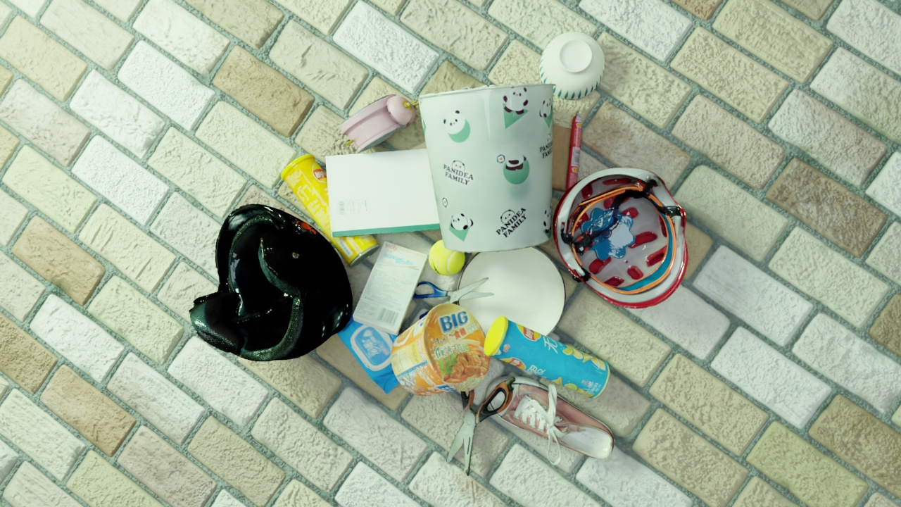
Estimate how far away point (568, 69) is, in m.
1.109
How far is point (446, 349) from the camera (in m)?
1.050
